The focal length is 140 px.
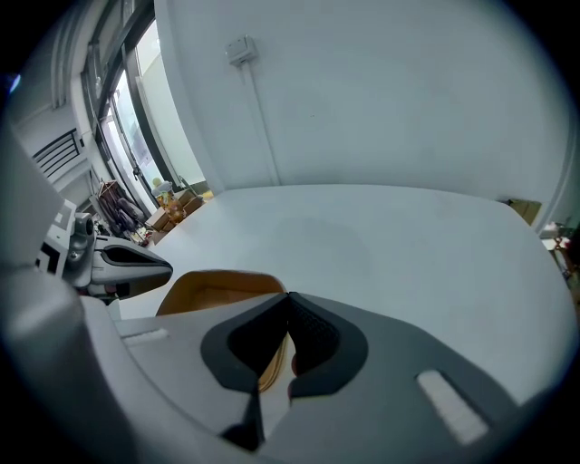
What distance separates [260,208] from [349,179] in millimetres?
313

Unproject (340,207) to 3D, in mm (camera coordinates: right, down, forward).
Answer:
(116, -45, 309)

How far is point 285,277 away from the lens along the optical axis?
8.06 inches

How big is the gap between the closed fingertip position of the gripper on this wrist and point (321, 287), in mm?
94

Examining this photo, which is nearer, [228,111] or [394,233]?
[394,233]

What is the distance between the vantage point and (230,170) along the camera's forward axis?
55.2 cm

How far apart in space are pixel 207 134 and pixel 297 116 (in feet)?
1.267

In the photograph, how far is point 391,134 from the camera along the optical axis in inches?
11.95

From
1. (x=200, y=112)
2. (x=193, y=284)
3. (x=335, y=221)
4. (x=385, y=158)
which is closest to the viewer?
(x=193, y=284)

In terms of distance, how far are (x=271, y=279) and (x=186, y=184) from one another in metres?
0.817

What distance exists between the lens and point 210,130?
44.4 centimetres

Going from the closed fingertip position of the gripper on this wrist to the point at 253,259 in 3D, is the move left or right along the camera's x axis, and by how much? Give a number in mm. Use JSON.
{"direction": "left", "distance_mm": 63}

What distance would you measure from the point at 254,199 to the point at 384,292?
0.427m

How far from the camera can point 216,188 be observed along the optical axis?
613 millimetres

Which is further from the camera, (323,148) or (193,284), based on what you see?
(323,148)

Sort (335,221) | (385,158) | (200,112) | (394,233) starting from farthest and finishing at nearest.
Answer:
(200,112) > (385,158) > (335,221) > (394,233)

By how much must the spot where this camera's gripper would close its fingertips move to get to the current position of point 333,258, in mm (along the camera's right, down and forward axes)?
(75, -2, 104)

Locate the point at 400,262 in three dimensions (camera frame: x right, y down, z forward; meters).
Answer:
(0.166, 0.054, 0.172)

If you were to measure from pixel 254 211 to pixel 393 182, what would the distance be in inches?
18.29

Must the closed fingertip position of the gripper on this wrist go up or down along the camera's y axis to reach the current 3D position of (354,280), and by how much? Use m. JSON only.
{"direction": "down", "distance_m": 0.022}

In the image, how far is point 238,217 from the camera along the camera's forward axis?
1.242 feet

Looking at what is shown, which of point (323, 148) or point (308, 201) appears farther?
point (323, 148)

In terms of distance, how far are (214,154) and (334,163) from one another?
50.0cm

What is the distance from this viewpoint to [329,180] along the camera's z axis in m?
0.464

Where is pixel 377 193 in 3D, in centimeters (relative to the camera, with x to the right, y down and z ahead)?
(22.8, -8.9, 32.0)

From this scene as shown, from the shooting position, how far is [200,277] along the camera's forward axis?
0.555 ft

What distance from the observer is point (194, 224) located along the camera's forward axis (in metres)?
0.420
